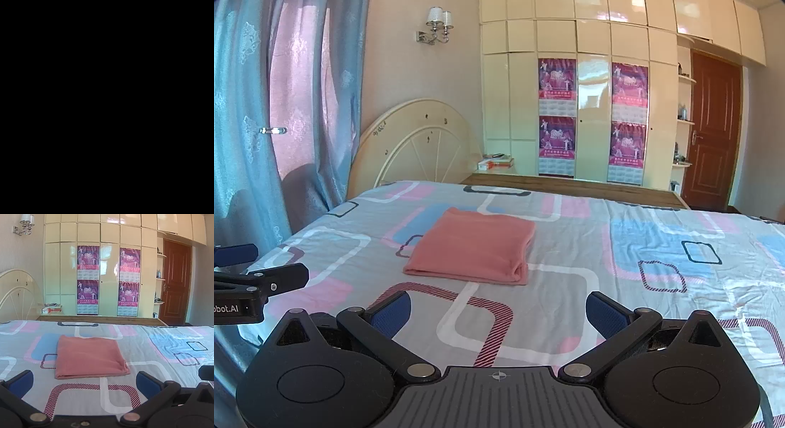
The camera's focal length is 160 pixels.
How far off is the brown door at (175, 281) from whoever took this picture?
Close to 3.34 m.

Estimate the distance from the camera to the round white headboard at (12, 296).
It's roughly 1.34 m from the lens.

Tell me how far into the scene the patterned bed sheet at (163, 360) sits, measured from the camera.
It's roughly 0.61 m from the lens.

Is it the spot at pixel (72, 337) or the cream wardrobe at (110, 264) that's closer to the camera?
The spot at pixel (72, 337) is nearer.

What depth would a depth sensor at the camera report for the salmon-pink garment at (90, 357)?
The depth is 0.57 m.

